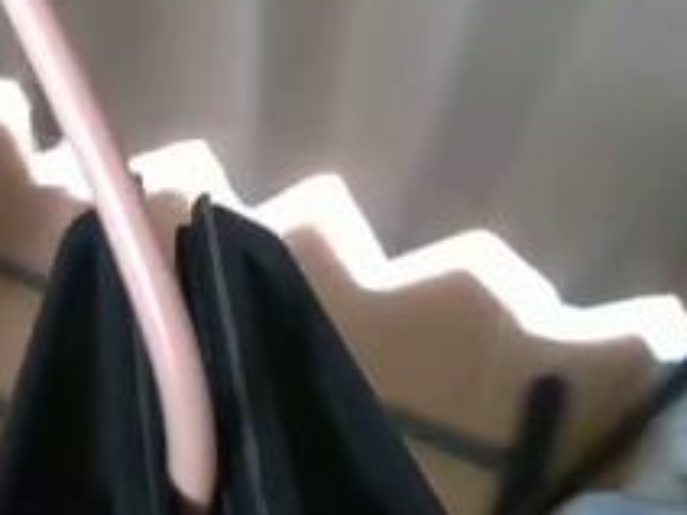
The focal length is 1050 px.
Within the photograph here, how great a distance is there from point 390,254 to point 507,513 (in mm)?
308

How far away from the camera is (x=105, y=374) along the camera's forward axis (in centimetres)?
9.7

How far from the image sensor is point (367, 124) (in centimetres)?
112.7

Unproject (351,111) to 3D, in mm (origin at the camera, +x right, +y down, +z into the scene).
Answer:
(3, -148, 1108)

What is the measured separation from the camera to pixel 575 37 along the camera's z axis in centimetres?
94.5

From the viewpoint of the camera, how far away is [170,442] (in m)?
0.10

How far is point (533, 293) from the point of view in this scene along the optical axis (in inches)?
49.73

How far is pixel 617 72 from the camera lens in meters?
0.98

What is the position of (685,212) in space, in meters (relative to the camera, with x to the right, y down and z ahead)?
(0.318, -0.043, 1.126)

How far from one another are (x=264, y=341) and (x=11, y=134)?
1185 mm

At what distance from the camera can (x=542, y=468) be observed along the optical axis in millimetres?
1167

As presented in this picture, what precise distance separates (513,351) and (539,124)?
0.917 ft

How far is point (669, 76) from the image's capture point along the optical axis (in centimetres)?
96.5

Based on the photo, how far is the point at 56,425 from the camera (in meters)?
0.09

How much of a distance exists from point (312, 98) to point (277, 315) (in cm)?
100.3

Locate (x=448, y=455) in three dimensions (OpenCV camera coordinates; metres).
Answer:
(0.104, 0.209, 1.171)
